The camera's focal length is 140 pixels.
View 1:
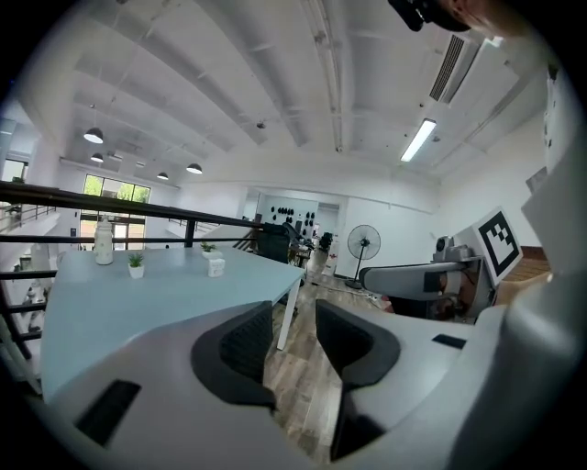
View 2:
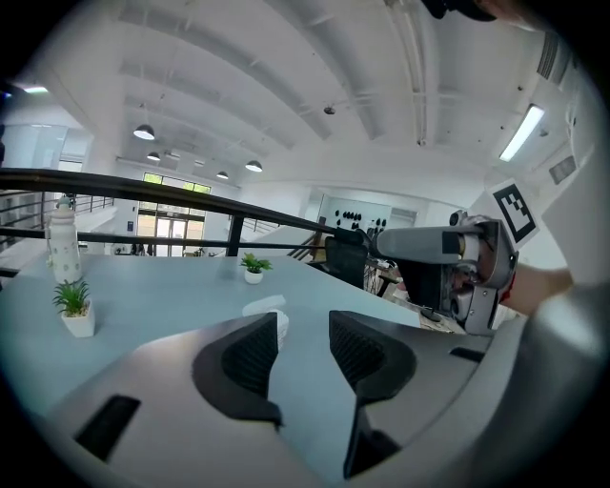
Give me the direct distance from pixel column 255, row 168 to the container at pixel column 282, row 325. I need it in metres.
Approx. 4.51 metres

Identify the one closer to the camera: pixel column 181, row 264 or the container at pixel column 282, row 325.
The container at pixel column 282, row 325

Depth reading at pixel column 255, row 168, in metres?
Approx. 3.81 metres

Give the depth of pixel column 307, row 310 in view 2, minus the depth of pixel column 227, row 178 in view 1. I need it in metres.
-4.13 metres

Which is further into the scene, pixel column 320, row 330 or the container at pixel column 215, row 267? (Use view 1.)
The container at pixel column 215, row 267

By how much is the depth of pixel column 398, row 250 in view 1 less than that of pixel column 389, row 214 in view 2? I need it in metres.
1.47 metres

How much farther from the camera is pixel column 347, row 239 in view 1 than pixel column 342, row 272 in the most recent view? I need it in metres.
2.06 metres

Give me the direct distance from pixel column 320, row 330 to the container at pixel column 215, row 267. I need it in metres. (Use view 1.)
Approx. 0.59 metres

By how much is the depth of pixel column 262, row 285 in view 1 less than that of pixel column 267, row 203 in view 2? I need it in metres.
4.50 metres

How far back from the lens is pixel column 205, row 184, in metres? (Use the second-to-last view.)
Approx. 4.80 metres

